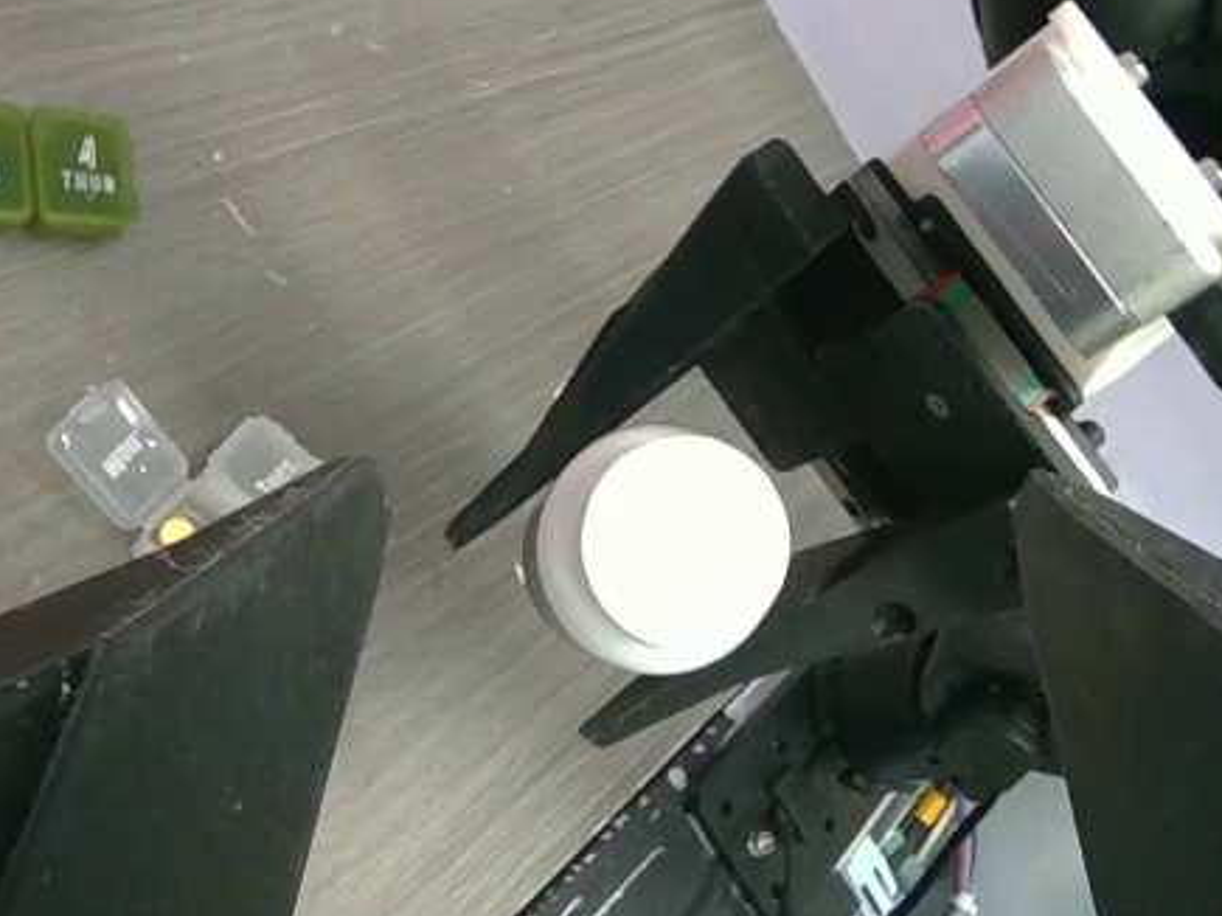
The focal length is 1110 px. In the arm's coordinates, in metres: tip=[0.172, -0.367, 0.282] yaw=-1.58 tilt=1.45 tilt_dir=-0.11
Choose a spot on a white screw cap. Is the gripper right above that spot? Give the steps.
White screw cap: pixel (661, 543)
Where the gripper would land: (144, 759)
Gap right in the picture ≈ 0.027 m
Gap up in the picture ≈ 0.011 m
Picture right, in the arm's axes = (cos(yaw), sin(yaw)) = (cos(-1.58), sin(-1.58)) = (-0.009, -1.000)
Picture up, in the arm's axes = (-sin(yaw), cos(yaw)) = (1.000, -0.009)
Move = gap right × picture right + gap up × picture up = 0.027 × (-0.009, -1.000) + 0.011 × (1.000, -0.009) = (0.011, -0.027) m
New position = tip + move = (0.172, -0.367) + (0.011, -0.027) = (0.183, -0.394) m
Distance to move = √(0.011² + (-0.027)²) = 0.029 m
Lined up (within 0.02 m)? 0.029 ≥ 0.02, so no
